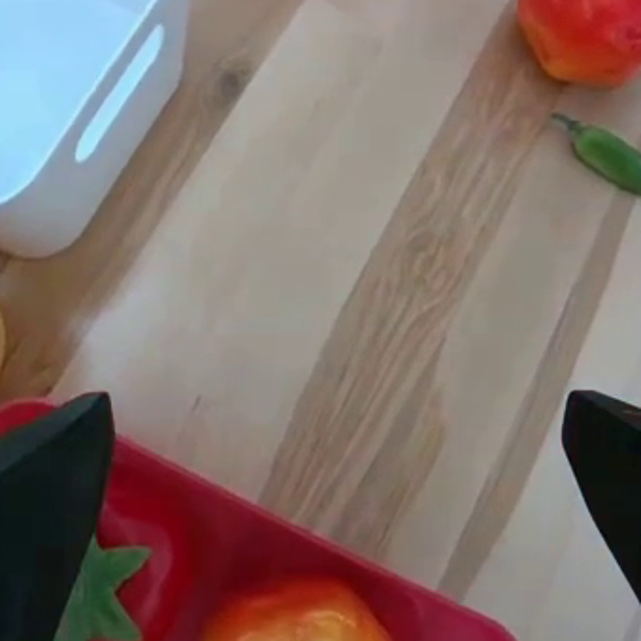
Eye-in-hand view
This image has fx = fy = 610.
Would the green chili be too far for the gripper if its fingertips can move just 20 inches?
a. No
b. Yes

a.

The camera is staying still. Which way should the big red pepper move so it's centred from side to side in the photo?
a. right
b. left

b.

Would the gripper's fingertips be short of the big red pepper after a 10 inches push forward?
a. No
b. Yes

a.

